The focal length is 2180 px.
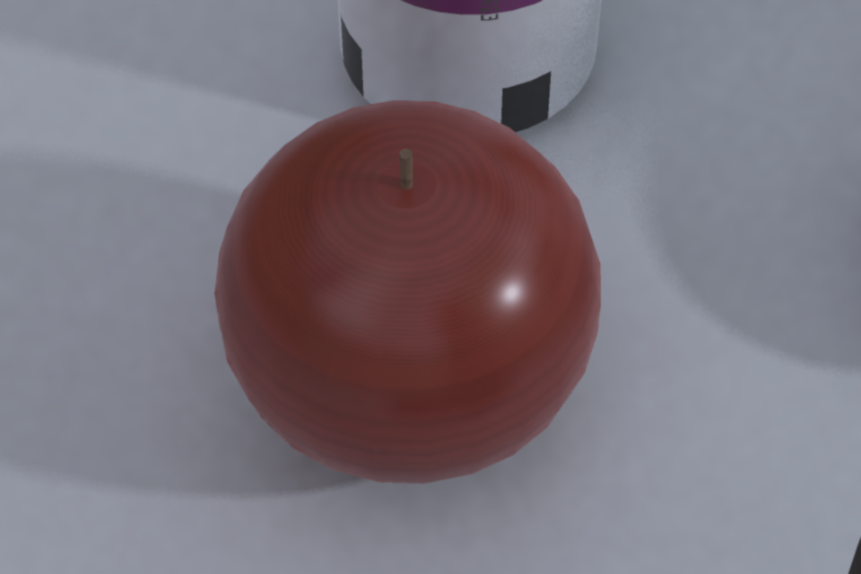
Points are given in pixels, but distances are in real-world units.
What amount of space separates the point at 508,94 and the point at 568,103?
24 millimetres

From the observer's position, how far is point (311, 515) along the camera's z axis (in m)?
0.490

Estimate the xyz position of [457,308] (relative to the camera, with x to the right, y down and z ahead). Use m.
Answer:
(0.005, 0.004, 0.438)

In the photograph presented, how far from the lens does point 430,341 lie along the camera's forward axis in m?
0.438

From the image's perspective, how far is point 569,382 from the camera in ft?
1.520

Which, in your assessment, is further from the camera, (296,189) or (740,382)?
(740,382)

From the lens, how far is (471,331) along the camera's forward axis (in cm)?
43.9

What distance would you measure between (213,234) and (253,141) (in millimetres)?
30

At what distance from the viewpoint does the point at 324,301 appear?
440 mm

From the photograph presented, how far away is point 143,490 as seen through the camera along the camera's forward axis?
49.4 cm

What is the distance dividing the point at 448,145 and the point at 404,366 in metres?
0.049

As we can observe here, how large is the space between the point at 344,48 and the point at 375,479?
0.131 metres

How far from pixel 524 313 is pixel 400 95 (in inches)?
4.35

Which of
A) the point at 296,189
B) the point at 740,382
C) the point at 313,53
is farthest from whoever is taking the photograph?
the point at 313,53

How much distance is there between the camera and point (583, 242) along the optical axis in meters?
0.462

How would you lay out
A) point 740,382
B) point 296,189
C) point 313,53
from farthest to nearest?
point 313,53, point 740,382, point 296,189

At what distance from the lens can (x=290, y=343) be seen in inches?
17.52

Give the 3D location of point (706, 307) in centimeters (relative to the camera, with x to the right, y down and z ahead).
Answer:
(6.6, 0.5, 52.2)

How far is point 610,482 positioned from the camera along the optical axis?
1.624ft

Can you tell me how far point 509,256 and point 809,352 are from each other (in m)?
0.105

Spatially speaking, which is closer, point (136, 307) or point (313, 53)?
point (136, 307)

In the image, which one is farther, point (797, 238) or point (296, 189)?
point (797, 238)

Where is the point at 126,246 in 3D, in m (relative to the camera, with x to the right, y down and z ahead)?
(-0.074, -0.010, 0.533)
